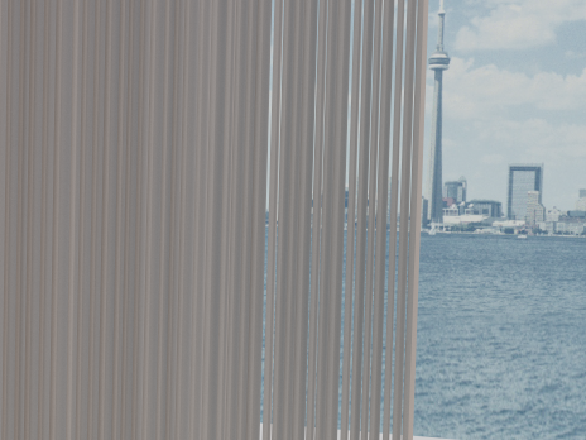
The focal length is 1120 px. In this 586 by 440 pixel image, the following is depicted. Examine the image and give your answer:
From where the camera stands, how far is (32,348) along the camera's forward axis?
273 centimetres

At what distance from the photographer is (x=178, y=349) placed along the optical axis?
2799 millimetres

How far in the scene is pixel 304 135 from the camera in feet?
9.39

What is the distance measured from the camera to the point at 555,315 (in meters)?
31.3

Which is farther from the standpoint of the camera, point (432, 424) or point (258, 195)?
point (432, 424)

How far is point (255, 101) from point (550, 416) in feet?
98.5

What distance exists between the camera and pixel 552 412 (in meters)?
31.3

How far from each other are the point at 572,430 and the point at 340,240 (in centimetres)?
2986

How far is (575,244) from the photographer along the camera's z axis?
31224mm

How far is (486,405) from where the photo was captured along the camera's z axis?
31921 mm

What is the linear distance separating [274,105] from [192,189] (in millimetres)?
294

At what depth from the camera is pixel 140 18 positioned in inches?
109

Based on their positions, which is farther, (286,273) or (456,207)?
(456,207)

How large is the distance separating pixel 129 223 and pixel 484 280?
98.0ft

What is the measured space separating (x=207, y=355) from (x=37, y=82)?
783 millimetres

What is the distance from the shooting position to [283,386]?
290 cm

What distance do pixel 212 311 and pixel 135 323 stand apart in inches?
7.7

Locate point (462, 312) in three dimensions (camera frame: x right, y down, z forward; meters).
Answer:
(4.91, 2.68, 32.17)

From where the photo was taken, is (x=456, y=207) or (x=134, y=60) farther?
(x=456, y=207)

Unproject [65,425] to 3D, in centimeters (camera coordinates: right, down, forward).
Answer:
(-57, 51, 278)

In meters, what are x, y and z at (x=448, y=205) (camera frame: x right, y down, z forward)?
(4.51, -0.41, 32.37)
